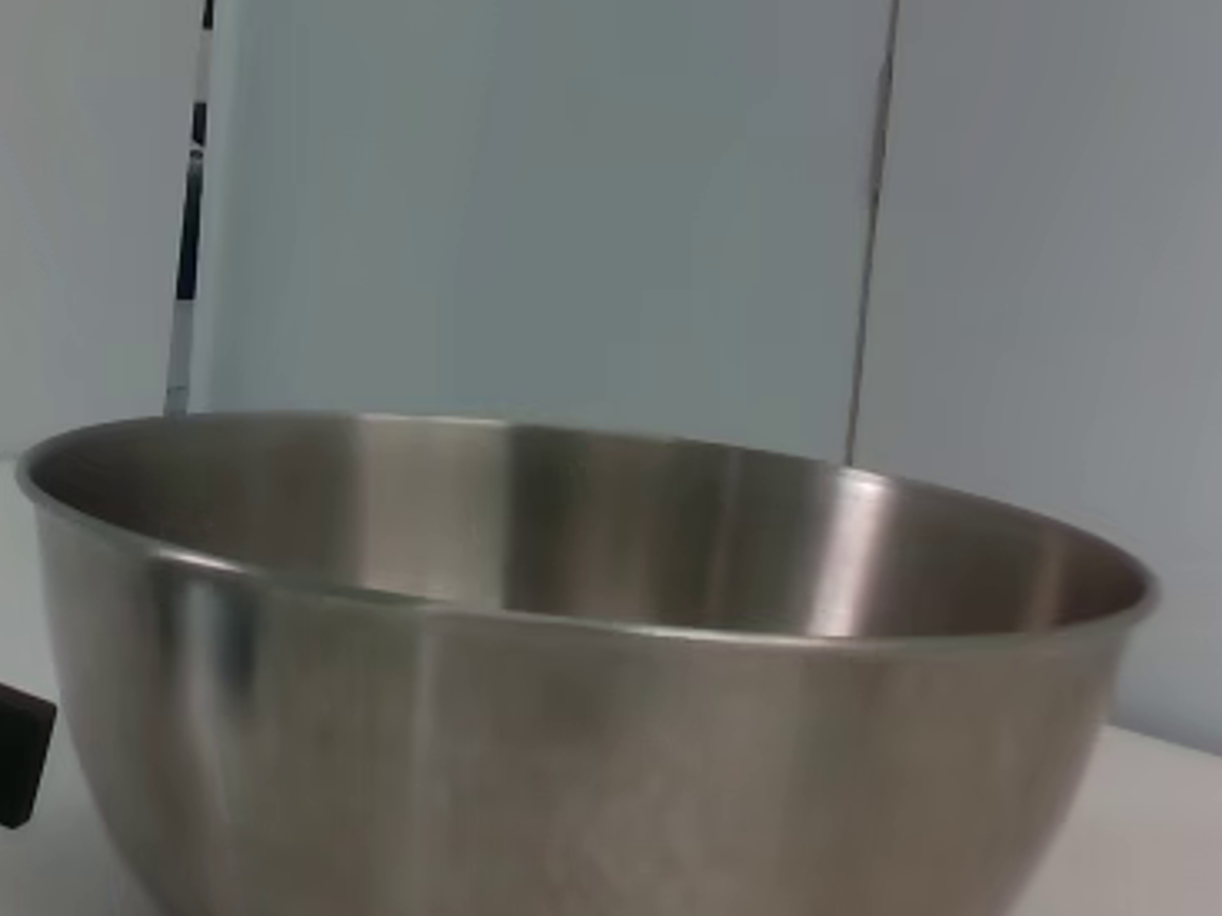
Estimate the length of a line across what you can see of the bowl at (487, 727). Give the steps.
Real span ≈ 18.3 cm
Opposite edges: (71, 726), (1097, 726)
Span in the image = 1097 - 71 = 1026 px
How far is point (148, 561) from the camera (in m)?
0.35
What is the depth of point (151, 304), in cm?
95.6
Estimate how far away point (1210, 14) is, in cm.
62.7
